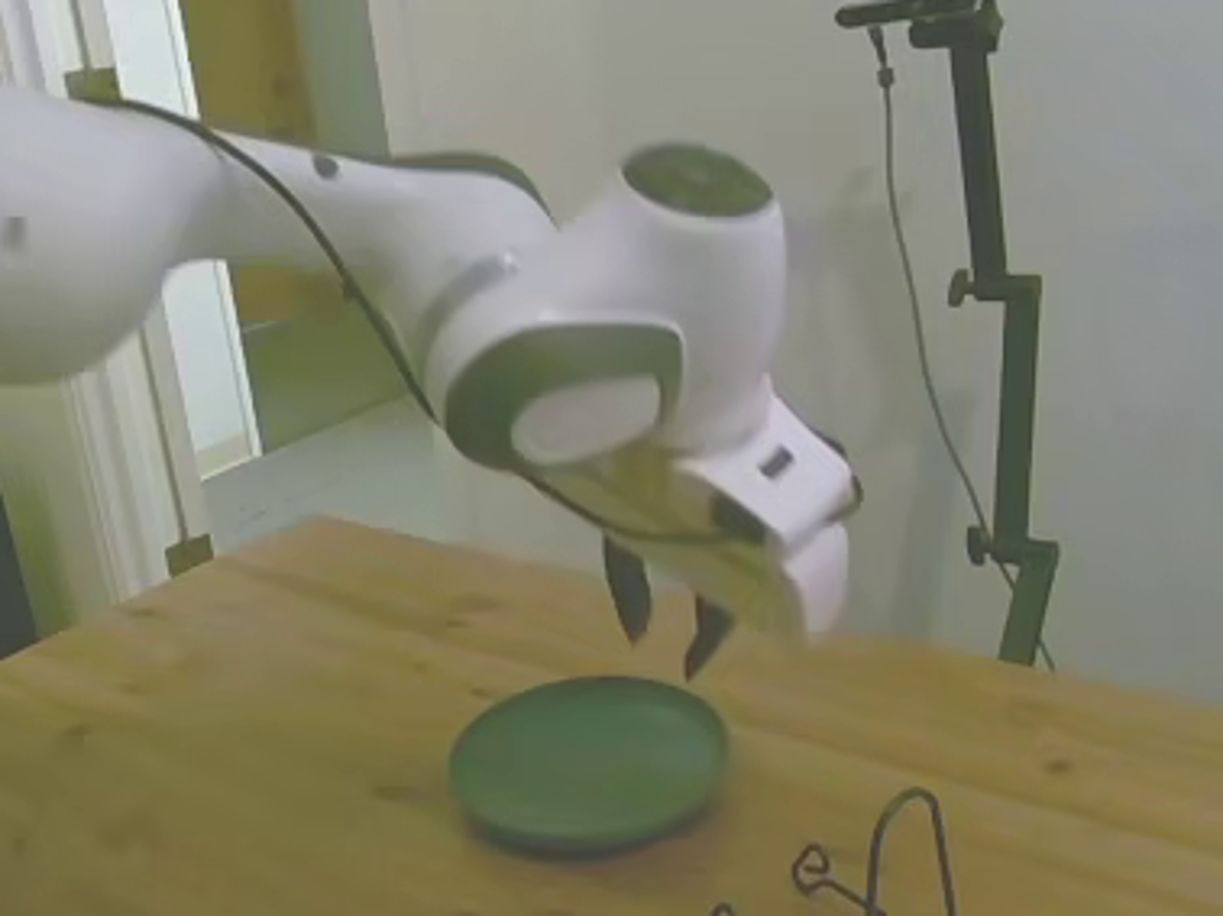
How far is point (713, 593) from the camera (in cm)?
70.3
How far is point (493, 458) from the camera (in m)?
0.566
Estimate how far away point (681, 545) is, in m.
0.689
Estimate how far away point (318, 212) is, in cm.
59.4
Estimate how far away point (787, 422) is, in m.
0.641
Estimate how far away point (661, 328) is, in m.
0.553
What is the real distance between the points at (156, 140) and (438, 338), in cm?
14.3
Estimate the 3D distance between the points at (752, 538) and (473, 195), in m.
0.215
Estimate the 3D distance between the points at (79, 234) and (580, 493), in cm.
37.3
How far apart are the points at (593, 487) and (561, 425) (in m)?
0.169
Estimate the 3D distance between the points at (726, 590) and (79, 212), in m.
0.401
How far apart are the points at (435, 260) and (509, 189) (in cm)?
6.6
